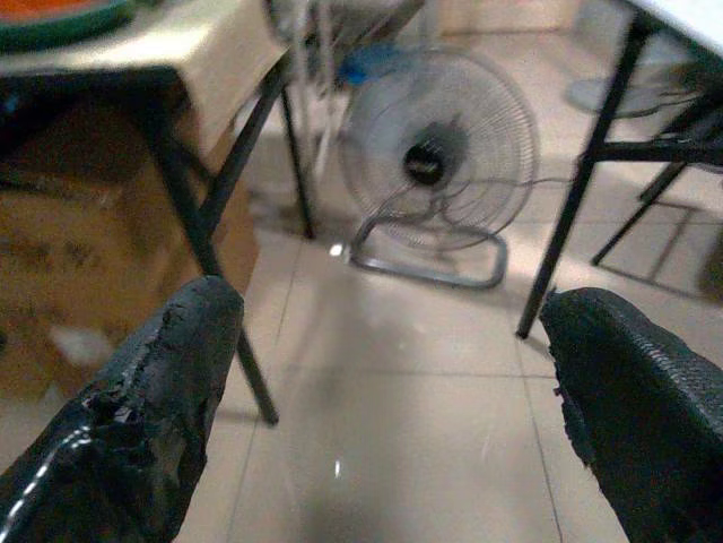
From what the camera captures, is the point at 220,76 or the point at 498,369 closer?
the point at 220,76

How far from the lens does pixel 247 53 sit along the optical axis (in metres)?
0.583

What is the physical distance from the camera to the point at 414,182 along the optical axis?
3.284 ft

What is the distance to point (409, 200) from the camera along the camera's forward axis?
1.063 metres

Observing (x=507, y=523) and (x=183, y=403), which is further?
(x=507, y=523)

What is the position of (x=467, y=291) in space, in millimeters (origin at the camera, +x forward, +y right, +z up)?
(1063, 246, -56)

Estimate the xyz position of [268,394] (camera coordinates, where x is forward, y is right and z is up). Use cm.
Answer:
(83.2, -16.8, -23.0)

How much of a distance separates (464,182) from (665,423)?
38.25 inches

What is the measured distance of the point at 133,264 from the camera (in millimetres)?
658

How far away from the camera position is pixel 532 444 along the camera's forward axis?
81.2cm

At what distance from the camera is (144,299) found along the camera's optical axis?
27.86 inches

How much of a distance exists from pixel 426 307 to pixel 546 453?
0.381m

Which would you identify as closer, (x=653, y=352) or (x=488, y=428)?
(x=653, y=352)

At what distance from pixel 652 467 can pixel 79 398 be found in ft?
0.265

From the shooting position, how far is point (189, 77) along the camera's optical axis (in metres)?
0.432

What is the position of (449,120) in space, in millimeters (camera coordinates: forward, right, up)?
(956, 184, 306)

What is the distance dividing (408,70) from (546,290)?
0.516 meters

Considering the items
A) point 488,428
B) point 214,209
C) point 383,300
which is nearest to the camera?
point 214,209

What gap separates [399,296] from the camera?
3.540 ft

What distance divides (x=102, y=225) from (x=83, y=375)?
16.19 inches

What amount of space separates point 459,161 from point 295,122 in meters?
0.380

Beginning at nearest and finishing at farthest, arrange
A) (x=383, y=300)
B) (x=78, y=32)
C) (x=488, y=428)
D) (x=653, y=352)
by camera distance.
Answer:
(x=653, y=352)
(x=78, y=32)
(x=488, y=428)
(x=383, y=300)

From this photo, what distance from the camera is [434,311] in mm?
1030
